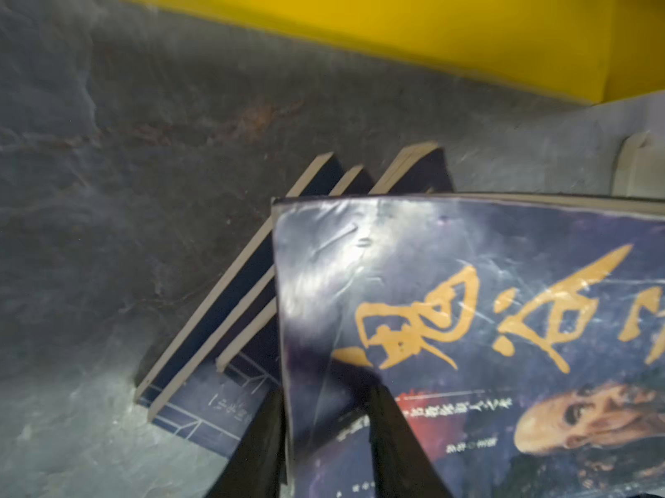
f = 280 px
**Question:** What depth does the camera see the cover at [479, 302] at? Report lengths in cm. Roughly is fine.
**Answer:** About 9 centimeters.

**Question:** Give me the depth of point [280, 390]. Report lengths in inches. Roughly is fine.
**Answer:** About 3 inches.

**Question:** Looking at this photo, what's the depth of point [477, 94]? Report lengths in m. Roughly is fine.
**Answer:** About 0.22 meters.

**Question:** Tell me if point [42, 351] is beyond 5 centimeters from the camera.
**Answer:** Yes.

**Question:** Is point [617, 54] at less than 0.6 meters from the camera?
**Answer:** Yes.

